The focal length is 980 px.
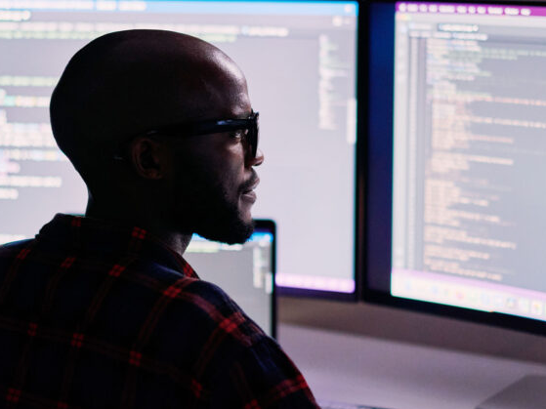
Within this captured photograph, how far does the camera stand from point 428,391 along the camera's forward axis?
1.19 m

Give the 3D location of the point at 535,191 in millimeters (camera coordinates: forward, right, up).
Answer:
(1084, 292, 14)

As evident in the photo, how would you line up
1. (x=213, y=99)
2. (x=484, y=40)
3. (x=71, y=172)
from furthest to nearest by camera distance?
(x=71, y=172) > (x=484, y=40) > (x=213, y=99)

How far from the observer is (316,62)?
1257mm

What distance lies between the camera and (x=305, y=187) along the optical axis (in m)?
1.29

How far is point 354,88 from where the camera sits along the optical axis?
1238 millimetres

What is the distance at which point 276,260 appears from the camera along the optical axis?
1296mm

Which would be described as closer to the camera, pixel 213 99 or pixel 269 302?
pixel 213 99

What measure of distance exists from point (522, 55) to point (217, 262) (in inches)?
17.9

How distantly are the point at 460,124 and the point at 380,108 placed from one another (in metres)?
0.11

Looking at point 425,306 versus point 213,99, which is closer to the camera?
point 213,99

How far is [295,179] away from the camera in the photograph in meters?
1.29

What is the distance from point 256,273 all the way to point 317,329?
28 centimetres

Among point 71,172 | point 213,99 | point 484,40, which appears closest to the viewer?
point 213,99

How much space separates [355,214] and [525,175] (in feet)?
0.82

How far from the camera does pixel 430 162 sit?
117 cm

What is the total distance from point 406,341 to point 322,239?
255 mm

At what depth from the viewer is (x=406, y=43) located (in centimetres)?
117

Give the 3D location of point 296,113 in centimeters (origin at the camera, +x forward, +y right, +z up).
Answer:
(128, 3, 12)

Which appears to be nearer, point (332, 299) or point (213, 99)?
point (213, 99)

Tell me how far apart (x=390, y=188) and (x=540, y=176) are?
199mm

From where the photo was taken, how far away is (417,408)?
1.12 m

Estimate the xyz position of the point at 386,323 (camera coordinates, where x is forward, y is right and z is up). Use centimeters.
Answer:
(146, 17, -18)
